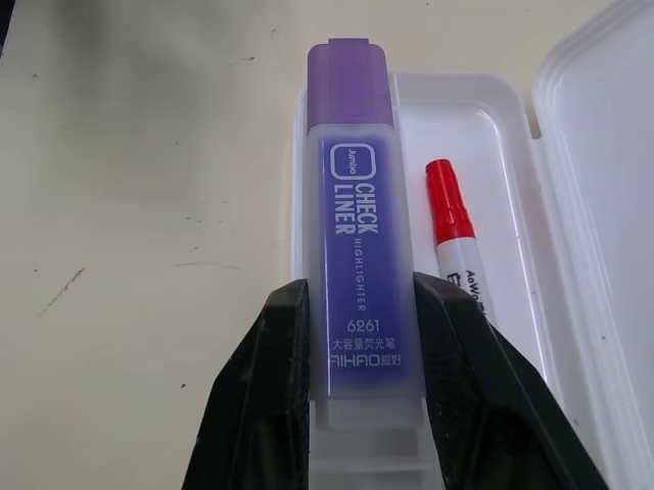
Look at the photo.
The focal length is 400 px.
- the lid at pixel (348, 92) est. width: 0.9 in
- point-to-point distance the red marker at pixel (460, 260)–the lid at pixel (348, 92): 2.9 in
